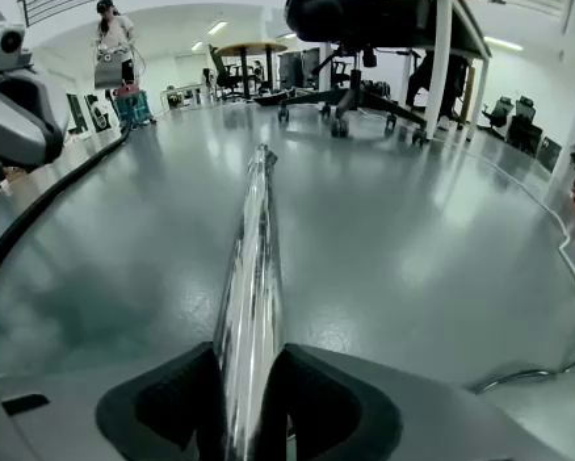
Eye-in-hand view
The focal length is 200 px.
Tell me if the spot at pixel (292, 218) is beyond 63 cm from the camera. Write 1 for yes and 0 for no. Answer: 0
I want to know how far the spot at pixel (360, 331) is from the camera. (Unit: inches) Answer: Around 6.0 in
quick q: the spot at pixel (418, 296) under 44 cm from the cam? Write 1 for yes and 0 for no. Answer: 1
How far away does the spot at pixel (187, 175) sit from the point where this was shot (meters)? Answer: Around 0.406 m
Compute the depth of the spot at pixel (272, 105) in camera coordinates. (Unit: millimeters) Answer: Around 1810 mm
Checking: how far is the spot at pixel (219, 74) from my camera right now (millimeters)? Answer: Around 3250 mm
